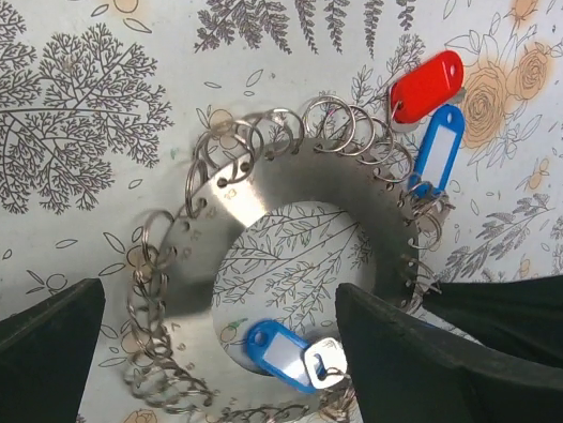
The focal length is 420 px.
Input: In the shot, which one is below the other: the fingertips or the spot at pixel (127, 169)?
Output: The fingertips
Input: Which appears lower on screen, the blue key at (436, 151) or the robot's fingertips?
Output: The robot's fingertips
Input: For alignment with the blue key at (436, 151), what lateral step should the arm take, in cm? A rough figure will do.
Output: 11 centimetres to the right
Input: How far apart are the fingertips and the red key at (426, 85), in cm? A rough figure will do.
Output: About 14 centimetres
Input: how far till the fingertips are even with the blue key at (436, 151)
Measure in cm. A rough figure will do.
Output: About 9 centimetres
